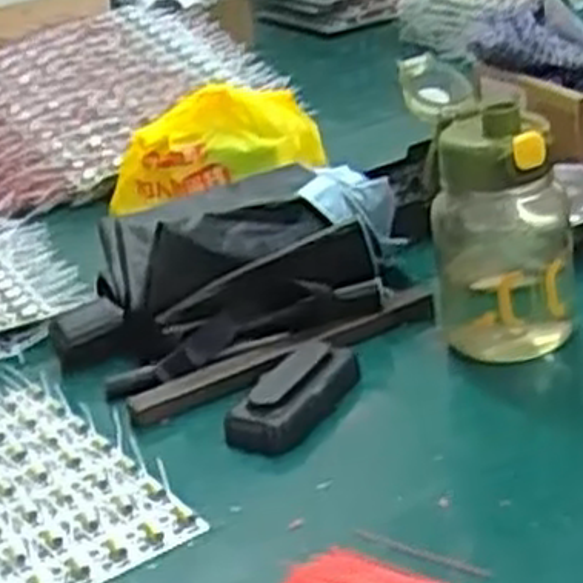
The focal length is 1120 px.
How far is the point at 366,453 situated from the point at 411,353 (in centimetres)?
12.6

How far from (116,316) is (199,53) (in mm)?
565

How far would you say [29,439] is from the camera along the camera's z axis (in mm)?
731

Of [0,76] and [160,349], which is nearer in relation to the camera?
[160,349]

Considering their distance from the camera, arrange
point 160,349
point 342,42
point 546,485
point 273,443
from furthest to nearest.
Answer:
point 342,42 → point 160,349 → point 273,443 → point 546,485

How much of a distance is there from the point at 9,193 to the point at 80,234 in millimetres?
145

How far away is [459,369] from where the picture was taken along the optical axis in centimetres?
75.4

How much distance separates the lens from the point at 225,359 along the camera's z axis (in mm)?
780

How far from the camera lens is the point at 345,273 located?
80.8 cm

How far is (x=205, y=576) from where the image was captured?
0.58 meters

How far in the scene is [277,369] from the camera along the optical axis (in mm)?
728

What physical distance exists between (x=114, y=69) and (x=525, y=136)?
0.70 m

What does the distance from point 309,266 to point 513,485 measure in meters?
0.25

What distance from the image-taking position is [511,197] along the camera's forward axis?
69.9 centimetres

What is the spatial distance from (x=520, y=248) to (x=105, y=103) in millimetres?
623

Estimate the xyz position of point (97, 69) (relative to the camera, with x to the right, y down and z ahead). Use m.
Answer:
(-0.216, -0.246, 1.262)

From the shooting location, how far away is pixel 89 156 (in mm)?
1139

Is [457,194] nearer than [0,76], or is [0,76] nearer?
[457,194]

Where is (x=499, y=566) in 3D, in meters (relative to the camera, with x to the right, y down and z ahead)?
(0.105, 0.139, 0.559)

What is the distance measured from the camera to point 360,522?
60.7 cm

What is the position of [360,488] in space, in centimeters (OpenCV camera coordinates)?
(4.0, 11.4, 64.1)

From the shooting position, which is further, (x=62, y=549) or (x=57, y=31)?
(x=57, y=31)

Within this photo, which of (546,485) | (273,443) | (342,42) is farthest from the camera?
(342,42)
